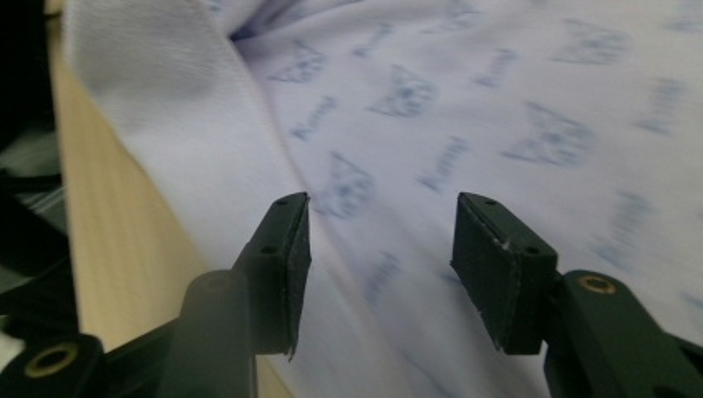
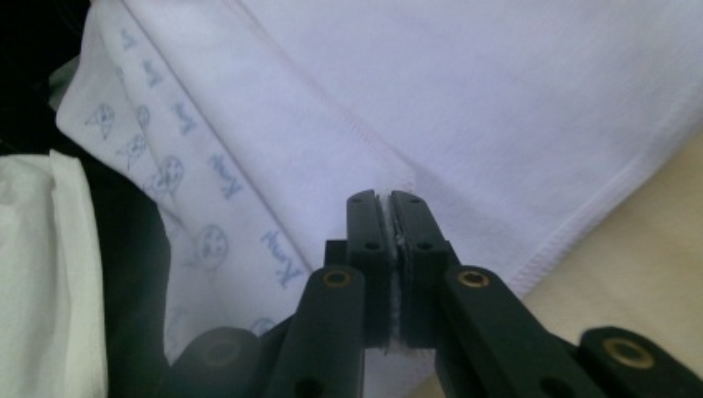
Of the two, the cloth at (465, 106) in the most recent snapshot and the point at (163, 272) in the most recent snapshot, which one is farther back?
My answer is the point at (163, 272) in the most recent snapshot.
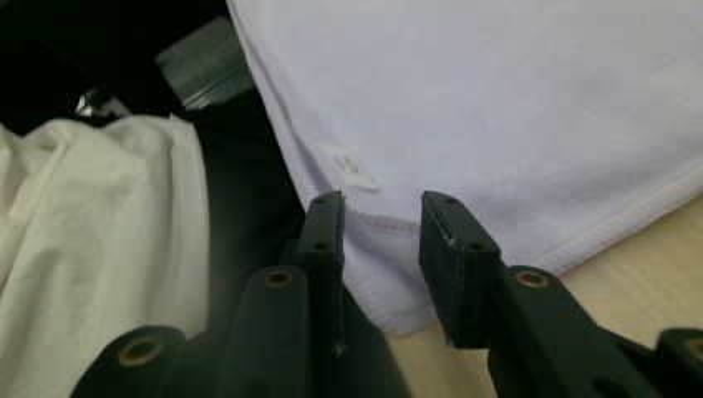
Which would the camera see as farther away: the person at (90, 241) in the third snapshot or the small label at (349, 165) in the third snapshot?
The person is deeper.
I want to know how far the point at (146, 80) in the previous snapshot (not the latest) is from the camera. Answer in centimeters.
Estimated at 19.0 cm.
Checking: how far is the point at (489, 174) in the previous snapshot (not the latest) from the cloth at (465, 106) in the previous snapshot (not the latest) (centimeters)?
Best guess: 3.4 cm.
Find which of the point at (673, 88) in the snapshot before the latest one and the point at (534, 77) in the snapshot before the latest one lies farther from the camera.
The point at (534, 77) in the snapshot before the latest one, it's more distant.
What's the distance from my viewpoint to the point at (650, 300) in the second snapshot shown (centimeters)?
I'd say 12.8 cm.
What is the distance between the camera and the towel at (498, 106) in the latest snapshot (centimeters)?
Estimated at 17.9 cm.
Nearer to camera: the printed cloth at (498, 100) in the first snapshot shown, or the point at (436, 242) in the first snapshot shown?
I'd say the point at (436, 242) in the first snapshot shown.
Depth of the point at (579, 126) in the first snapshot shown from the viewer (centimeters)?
I'd say 14.1 cm.
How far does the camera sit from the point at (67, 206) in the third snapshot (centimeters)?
It's 22.1 cm away.
